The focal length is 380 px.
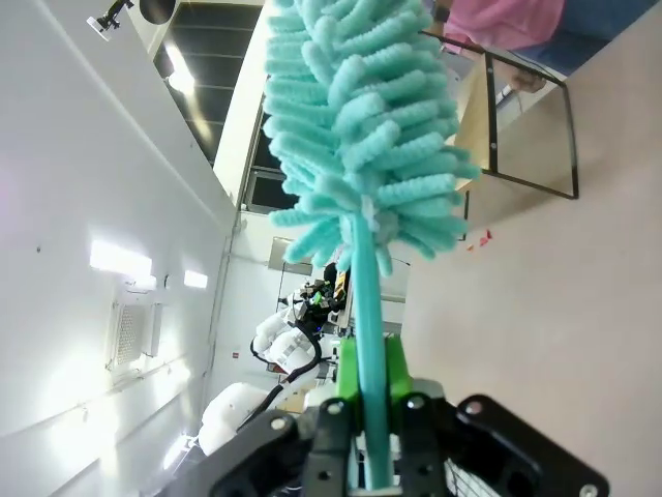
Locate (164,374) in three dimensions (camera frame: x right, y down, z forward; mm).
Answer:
(-1736, 1274, 3771)

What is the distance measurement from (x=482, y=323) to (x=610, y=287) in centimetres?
35.0

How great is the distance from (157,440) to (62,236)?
103.88 inches

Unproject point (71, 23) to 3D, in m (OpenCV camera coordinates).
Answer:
(-1.536, -1.440, 1.595)

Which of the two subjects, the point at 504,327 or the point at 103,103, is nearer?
the point at 504,327

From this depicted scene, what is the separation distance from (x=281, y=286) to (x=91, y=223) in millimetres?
3091

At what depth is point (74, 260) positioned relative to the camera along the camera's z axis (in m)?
2.176

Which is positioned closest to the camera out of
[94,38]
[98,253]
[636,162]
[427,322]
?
[636,162]

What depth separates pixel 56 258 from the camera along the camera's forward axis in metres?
1.960

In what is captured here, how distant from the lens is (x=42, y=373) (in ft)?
5.961

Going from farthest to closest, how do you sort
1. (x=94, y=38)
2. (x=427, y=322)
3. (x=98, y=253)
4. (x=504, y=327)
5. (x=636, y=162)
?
(x=98, y=253) → (x=94, y=38) → (x=427, y=322) → (x=504, y=327) → (x=636, y=162)

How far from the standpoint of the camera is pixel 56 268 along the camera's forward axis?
1.968 m

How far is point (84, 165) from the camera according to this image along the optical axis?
84.85 inches

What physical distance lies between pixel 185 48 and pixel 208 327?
4098 millimetres

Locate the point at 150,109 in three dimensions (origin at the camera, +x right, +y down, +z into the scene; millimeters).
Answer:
(-1542, -1336, 2955)

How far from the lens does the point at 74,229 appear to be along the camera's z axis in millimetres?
2150

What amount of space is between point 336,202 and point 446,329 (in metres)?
0.832

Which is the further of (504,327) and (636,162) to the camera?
(504,327)

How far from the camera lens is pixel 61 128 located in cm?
182.6

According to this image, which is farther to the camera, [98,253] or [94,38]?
[98,253]

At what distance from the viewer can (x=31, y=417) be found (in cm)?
164.8

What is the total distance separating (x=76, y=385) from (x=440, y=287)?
2.550 m

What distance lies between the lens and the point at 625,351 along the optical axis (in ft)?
1.071
